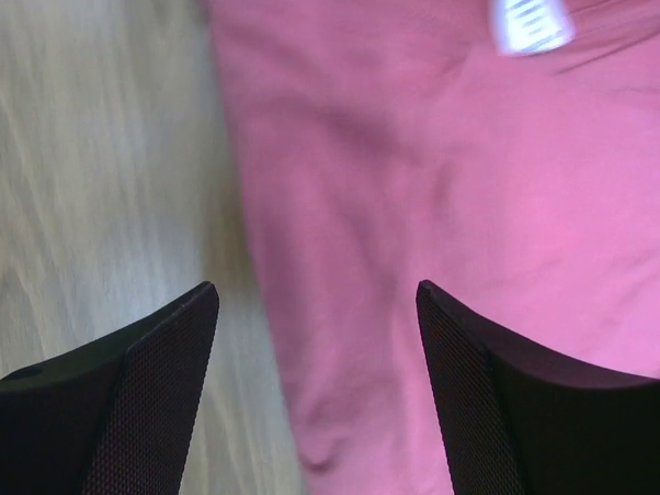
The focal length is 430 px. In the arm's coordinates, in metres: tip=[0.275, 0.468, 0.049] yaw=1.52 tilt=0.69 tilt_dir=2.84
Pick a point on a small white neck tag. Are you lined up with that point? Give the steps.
Small white neck tag: pixel (532, 23)
Where the gripper would land if it went straight down: (302, 266)
Gap right in the picture ≈ 0.092 m
Gap up in the picture ≈ 0.095 m
Picture right, in the arm's axes = (cos(yaw), sin(yaw)) = (cos(1.52), sin(1.52)) = (0.051, 0.999)
Picture up, in the arm's axes = (-sin(yaw), cos(yaw)) = (-0.999, 0.051)
Move = gap right × picture right + gap up × picture up = 0.092 × (0.051, 0.999) + 0.095 × (-0.999, 0.051) = (-0.090, 0.097) m
New position = tip + move = (0.275, 0.468) + (-0.090, 0.097) = (0.185, 0.565) m
Length of the move = √((-0.090)² + 0.097²) = 0.132 m
Lined up (within 0.02 m)? 0.132 ≥ 0.02, so no
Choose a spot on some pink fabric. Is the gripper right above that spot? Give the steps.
Pink fabric: pixel (408, 155)
Where the gripper would land if it went straight down: (302, 266)
Gap right in the picture ≈ 0.045 m
Gap up in the picture ≈ 0.044 m
Picture right, in the arm's axes = (cos(yaw), sin(yaw)) = (cos(1.52), sin(1.52)) = (0.051, 0.999)
Picture up, in the arm's axes = (-sin(yaw), cos(yaw)) = (-0.999, 0.051)
Move = gap right × picture right + gap up × picture up = 0.045 × (0.051, 0.999) + 0.044 × (-0.999, 0.051) = (-0.042, 0.047) m
New position = tip + move = (0.275, 0.468) + (-0.042, 0.047) = (0.233, 0.515) m
Length of the move = √((-0.042)² + 0.047²) = 0.063 m
Lined up (within 0.02 m)? 0.063 ≥ 0.02, so no
